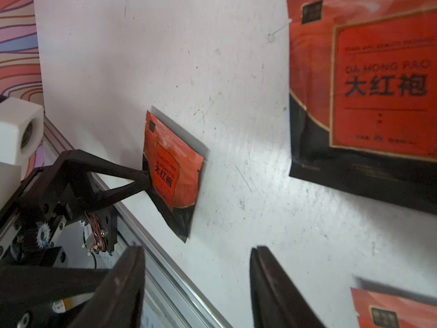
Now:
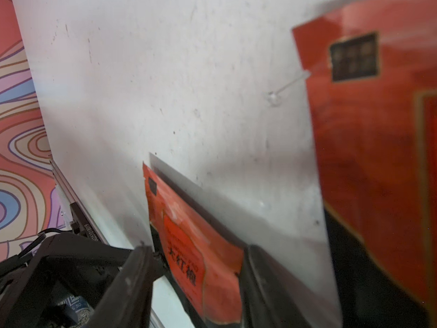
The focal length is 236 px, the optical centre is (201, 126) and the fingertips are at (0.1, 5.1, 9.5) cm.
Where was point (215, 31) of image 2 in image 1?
out of view
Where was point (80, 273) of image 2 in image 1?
[88, 178]
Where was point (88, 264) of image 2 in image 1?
[97, 171]
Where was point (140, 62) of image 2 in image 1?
[177, 17]
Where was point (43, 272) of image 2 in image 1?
[64, 171]
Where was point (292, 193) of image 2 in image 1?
[273, 94]
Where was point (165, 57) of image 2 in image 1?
[200, 13]
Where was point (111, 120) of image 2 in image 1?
[136, 65]
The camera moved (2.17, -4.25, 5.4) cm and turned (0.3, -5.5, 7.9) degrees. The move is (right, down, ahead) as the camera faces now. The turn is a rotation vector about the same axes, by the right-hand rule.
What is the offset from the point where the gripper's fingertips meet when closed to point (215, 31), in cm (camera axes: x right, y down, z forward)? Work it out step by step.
Match in image 1: out of view, so can't triangulate
Depth ≈ 8.3 cm
Right of the camera ≈ 0.5 cm
Down from the camera ≈ -3.1 cm
Offset = (right, down, depth) - fingertips = (0.5, -3.1, 8.3) - (0.1, 5.1, 9.5) = (0.4, -8.2, -1.2) cm
Would the fingertips close on that exact spot? no
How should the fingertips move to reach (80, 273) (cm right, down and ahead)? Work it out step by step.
Match in image 1: (88, 178)
Lens distortion: small
Without the rotation = (88, 178) rotated by (-0.3, 5.5, -7.9) degrees = (122, 190)
Parallax in y = 190 - 273 = -83 px
Pixels from centre = 190 - 126 = 64 px
Depth = (focal length · move down - pixels from centre · move ahead) / parallax = (236 · (-4.25) - 64 · 5.4) / (-83) = (-1003 - 345.6) / (-83) = -1348.6 / (-83) = 16.2 cm
Right of the camera ≈ -8.2 cm
Down from the camera ≈ 9.4 cm
Offset = (right, down, depth) - fingertips = (-8.2, 9.4, 16.2) - (0.1, 5.1, 9.5) = (-8.3, 4.3, 6.7) cm
Would the fingertips close on that exact spot? no
